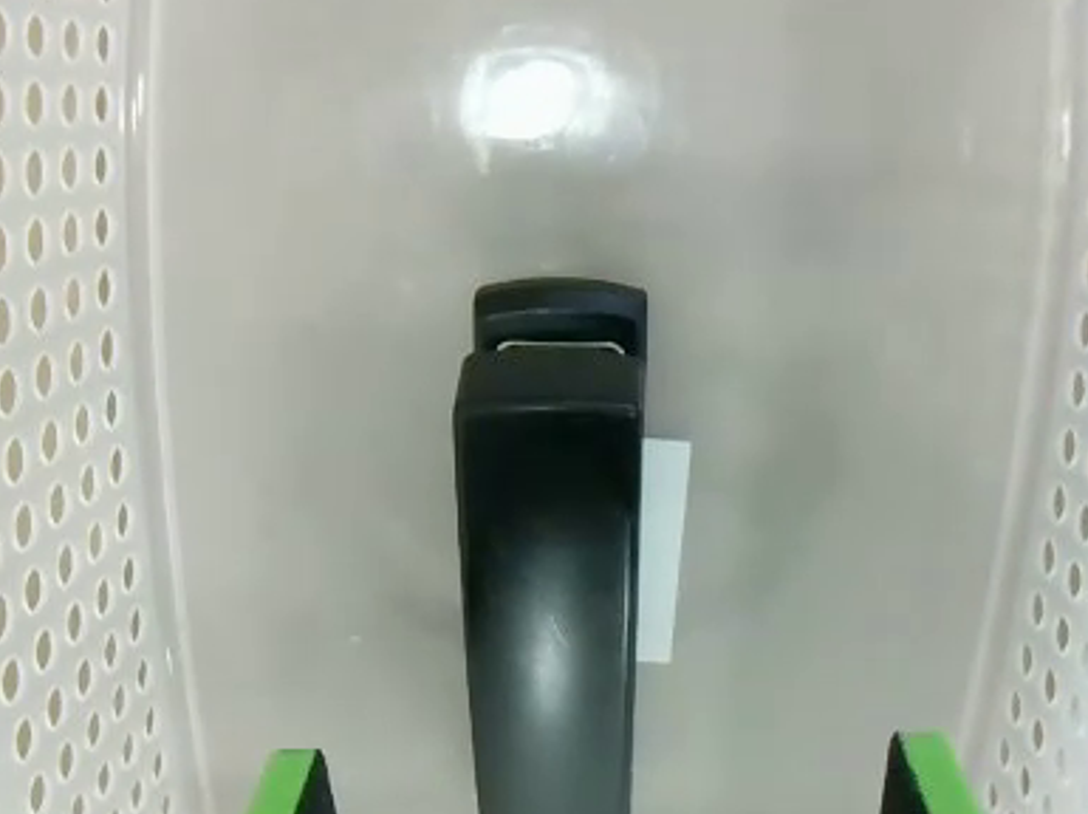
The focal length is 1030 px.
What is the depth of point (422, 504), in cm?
20.9
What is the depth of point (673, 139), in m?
0.186
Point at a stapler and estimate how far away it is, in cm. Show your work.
Location: (552, 643)
Edge pixels: (461, 584), (636, 588)
Apparent size = sqrt((636 - 461)^2 + (588 - 584)^2) = 175 px
Actual size: about 2.8 cm
Distance from the camera = focal length * actual size / apparent size = 1030 * 2.8 / 175 = 16.5 cm
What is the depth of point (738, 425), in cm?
20.3
